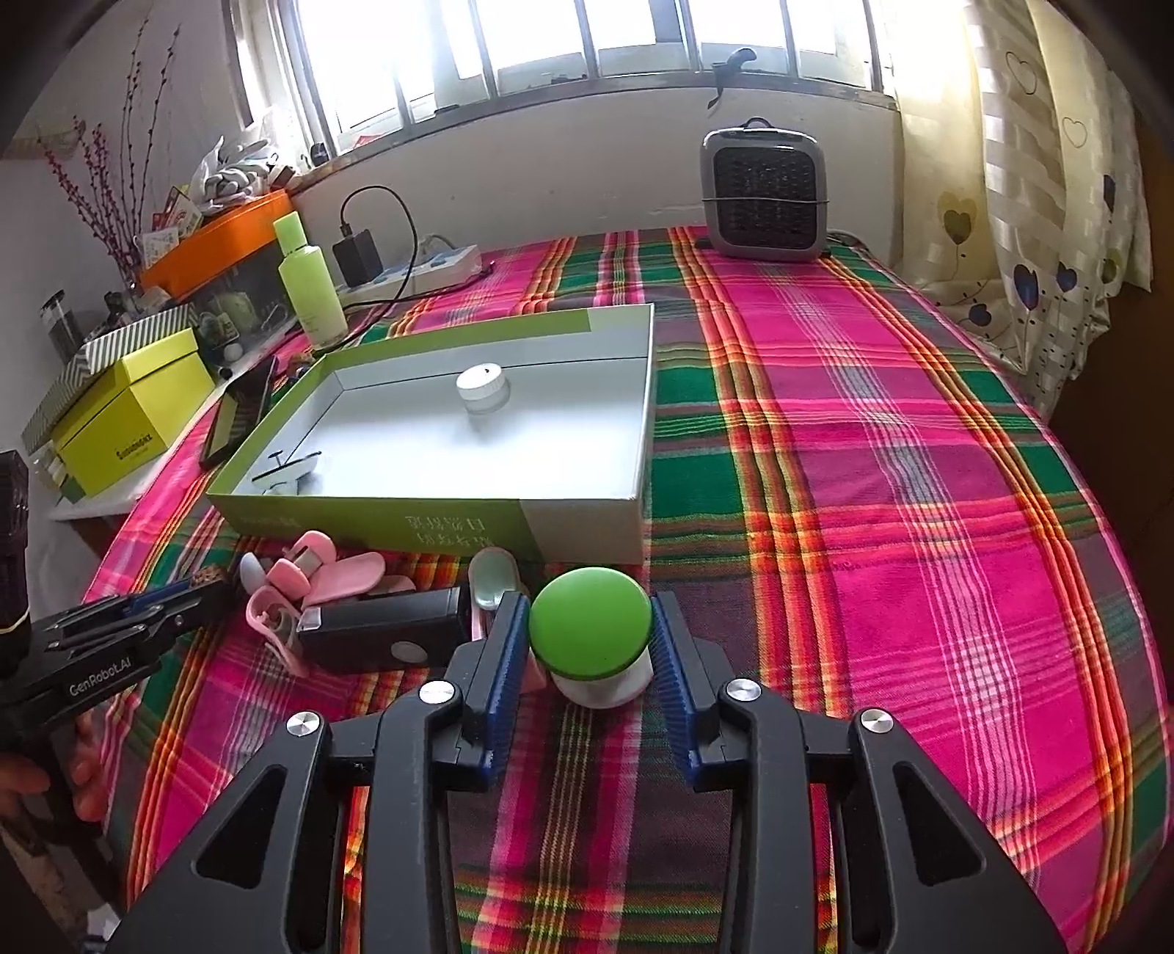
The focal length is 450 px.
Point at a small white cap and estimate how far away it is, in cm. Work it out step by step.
Position in the image: (482, 384)
Opposite edges: (462, 399), (506, 377)
Apparent size = √((506 - 462)² + (399 - 377)²) = 49 px
Actual size ≈ 2.6 cm
Depth = focal length × actual size / apparent size = 450 × 2.6 / 49 = 23.9 cm
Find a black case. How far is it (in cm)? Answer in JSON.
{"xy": [381, 637], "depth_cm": 13.2}
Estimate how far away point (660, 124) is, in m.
0.45
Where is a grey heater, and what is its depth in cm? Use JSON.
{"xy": [767, 195], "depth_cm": 31.5}
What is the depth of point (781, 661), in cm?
12.6
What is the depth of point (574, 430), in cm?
22.1
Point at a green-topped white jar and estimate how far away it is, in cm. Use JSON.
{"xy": [592, 639], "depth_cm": 11.0}
